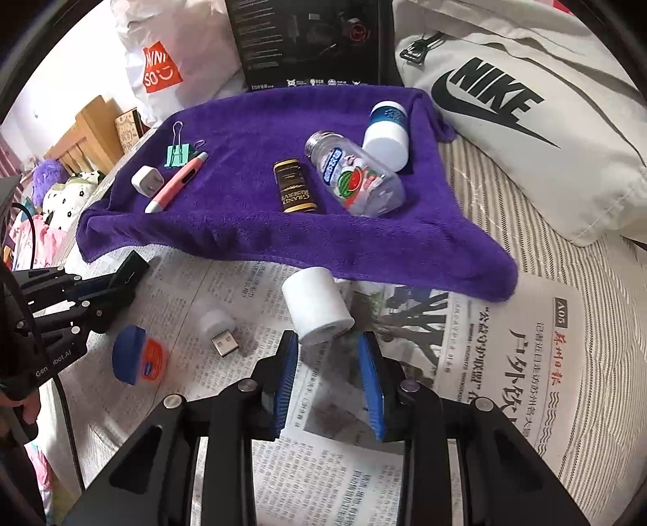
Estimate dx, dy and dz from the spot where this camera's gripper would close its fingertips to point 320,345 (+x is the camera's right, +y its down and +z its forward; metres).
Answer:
(-0.006, 0.001, 0.001)

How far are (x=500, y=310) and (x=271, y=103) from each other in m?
0.304

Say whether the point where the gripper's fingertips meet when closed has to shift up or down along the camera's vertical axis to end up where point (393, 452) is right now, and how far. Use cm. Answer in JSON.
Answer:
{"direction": "down", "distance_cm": 5.3}

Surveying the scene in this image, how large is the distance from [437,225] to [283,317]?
0.097 metres

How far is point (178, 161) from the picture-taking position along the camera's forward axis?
219 millimetres

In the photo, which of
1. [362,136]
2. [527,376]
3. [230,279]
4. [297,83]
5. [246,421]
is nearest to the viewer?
[246,421]

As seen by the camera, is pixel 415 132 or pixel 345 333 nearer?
pixel 345 333

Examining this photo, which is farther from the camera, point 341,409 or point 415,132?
point 415,132

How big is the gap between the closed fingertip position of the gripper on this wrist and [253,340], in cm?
4.5

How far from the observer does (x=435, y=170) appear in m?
0.140

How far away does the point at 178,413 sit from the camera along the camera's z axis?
0.058 m

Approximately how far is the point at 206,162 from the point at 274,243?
6.24 inches

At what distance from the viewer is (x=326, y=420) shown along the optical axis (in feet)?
0.365

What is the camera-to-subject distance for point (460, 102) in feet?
0.562

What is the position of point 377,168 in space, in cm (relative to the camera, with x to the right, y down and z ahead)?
(2.8, -6.2, 13.3)

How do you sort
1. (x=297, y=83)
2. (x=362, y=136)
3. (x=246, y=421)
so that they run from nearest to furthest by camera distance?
(x=246, y=421) < (x=362, y=136) < (x=297, y=83)

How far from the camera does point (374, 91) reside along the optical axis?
0.209m

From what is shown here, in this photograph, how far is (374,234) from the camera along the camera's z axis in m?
0.119

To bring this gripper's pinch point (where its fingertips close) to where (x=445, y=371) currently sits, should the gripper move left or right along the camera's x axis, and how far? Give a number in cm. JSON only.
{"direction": "right", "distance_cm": 6.1}

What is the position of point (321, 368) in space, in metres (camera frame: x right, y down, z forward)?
(-0.004, 0.049, 0.125)

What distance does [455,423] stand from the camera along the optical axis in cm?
6.3

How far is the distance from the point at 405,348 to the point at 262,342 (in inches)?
3.09

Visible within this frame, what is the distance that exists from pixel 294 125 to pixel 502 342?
0.269 metres

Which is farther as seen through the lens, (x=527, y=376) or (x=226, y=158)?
(x=226, y=158)

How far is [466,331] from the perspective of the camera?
123 mm

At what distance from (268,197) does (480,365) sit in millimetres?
182

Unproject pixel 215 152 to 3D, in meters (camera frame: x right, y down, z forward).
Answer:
(-0.121, -0.131, 0.223)
